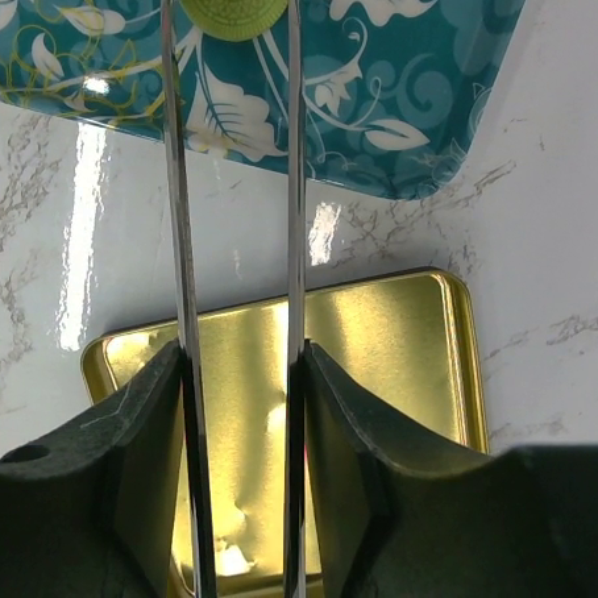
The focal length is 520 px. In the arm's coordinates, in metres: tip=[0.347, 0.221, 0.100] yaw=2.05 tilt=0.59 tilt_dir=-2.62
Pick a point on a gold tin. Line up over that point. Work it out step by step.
Gold tin: pixel (399, 331)
Where the gripper would land: (248, 277)
Gap right in the picture ≈ 0.069 m
Gap up in the picture ≈ -0.026 m
Picture right, in the arm's axes = (cos(yaw), sin(yaw)) = (cos(2.05), sin(2.05)) = (-0.461, 0.887)
Picture up, in the arm's axes = (-sin(yaw), cos(yaw)) = (-0.887, -0.461)
Move = gap right * picture right + gap up * picture up = 0.069 * (-0.461, 0.887) + (-0.026) * (-0.887, -0.461) = (-0.009, 0.073) m
New position = tip + move = (0.347, 0.221) + (-0.009, 0.073) = (0.338, 0.294) m
Length of the move = sqrt((-0.009)^2 + 0.073^2) = 0.074 m
Already lined up (within 0.02 m)? 0.074 >= 0.02, so no
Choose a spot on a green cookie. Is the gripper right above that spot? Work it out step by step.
Green cookie: pixel (232, 1)
Where the gripper would land: (248, 277)
Gap right in the picture ≈ -0.006 m
Gap up in the picture ≈ 0.110 m
Picture right, in the arm's axes = (cos(yaw), sin(yaw)) = (cos(2.05), sin(2.05)) = (-0.461, 0.887)
Picture up, in the arm's axes = (-sin(yaw), cos(yaw)) = (-0.887, -0.461)
Move = gap right * picture right + gap up * picture up = -0.006 * (-0.461, 0.887) + 0.110 * (-0.887, -0.461) = (-0.095, -0.056) m
New position = tip + move = (0.347, 0.221) + (-0.095, -0.056) = (0.252, 0.165) m
Length of the move = sqrt((-0.095)^2 + (-0.056)^2) = 0.110 m
Lined up (within 0.02 m)? 0.110 >= 0.02, so no
